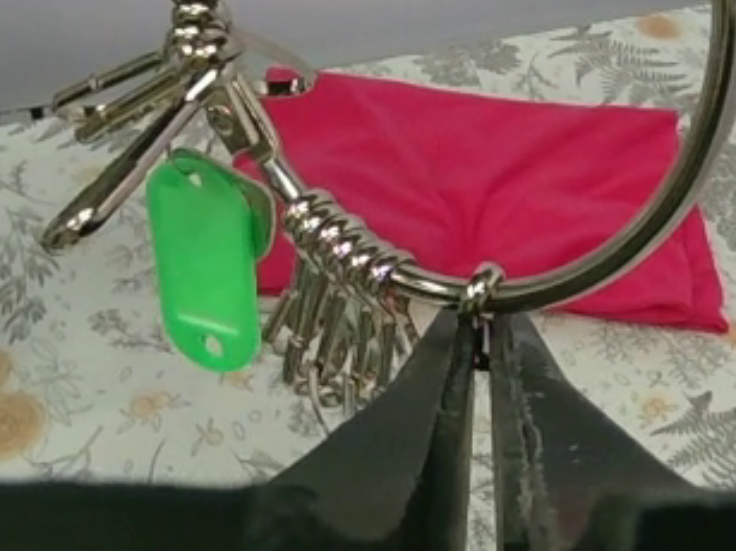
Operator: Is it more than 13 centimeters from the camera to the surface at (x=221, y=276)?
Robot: yes
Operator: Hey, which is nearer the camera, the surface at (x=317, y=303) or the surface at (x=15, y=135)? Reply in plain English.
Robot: Between the surface at (x=317, y=303) and the surface at (x=15, y=135), the one more in the foreground is the surface at (x=317, y=303).
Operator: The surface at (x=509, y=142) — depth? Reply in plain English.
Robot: The surface at (x=509, y=142) appears at a camera distance of 63.0 centimeters.
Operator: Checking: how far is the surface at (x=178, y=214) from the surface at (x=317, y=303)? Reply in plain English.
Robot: The Euclidean distance from the surface at (x=178, y=214) to the surface at (x=317, y=303) measures 3.5 centimeters.
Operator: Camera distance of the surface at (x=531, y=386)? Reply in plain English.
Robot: From the viewpoint of this photo, the surface at (x=531, y=386) is 10.6 centimeters away.
